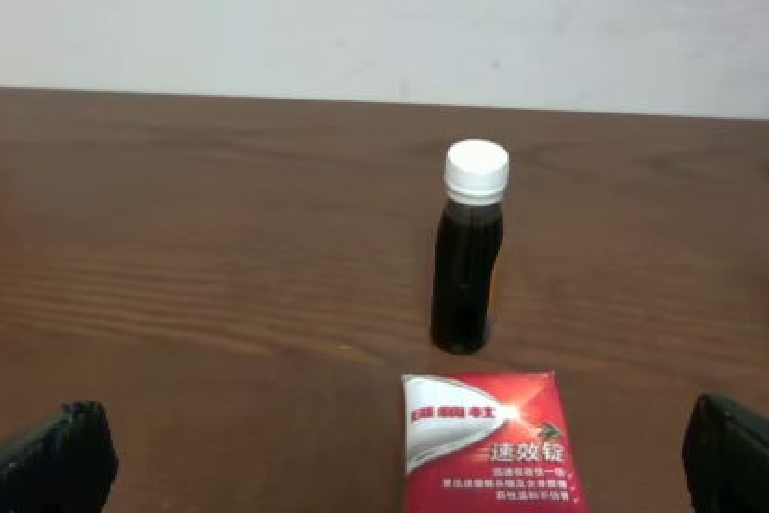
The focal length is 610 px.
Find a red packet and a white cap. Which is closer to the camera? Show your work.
Red packet: pixel (495, 489), depth ≈ 22.3 cm
White cap: pixel (478, 158), depth ≈ 28.1 cm
Comparison: 22.3 < 28.1
Closer: red packet
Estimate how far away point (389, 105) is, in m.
0.62
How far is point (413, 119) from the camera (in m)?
0.59
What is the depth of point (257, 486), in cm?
26.5
